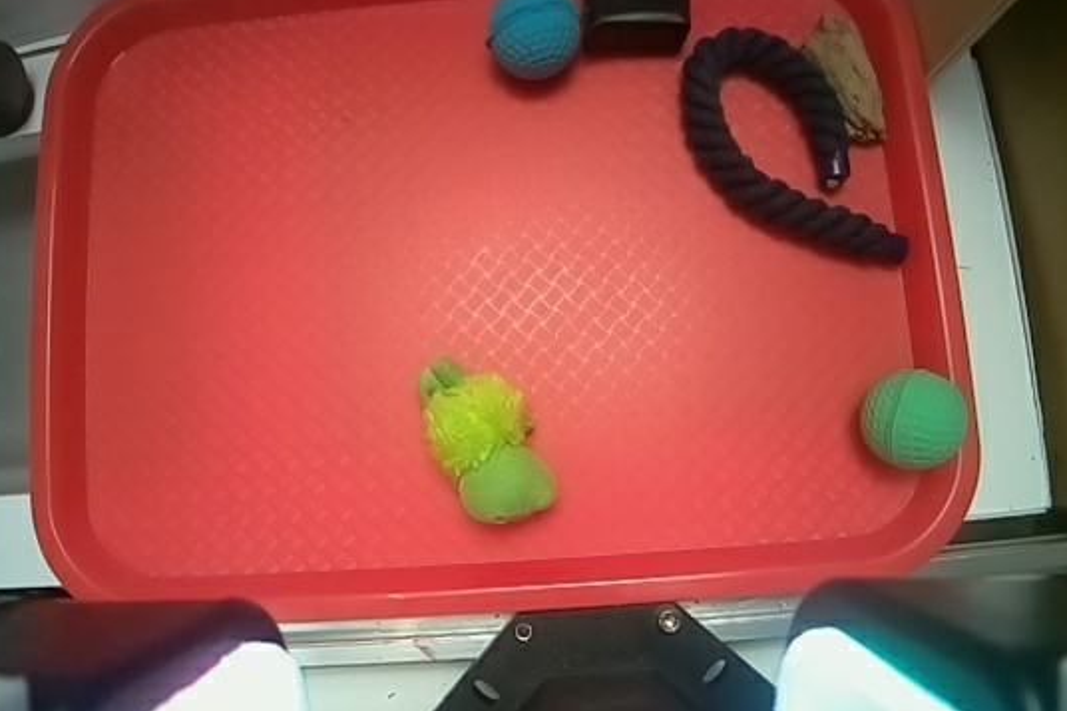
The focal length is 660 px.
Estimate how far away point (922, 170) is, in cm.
28.4
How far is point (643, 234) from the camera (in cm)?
29.9
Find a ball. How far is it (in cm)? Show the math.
Position in the image: (536, 28)
Edge pixels: (490, 29), (580, 29)
Size in pixels = 580 − 490 = 90 px
True size ≈ 4.1 cm
Distance = focal length × true size ÷ size in pixels = 660 × 4.1 ÷ 90 = 30.1 cm
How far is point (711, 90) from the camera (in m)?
0.293
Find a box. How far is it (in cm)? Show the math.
Position in the image: (634, 4)
Edge pixels: (584, 1), (689, 1)
Size in pixels = 689 − 584 = 105 px
True size ≈ 4.9 cm
Distance = focal length × true size ÷ size in pixels = 660 × 4.9 ÷ 105 = 30.8 cm
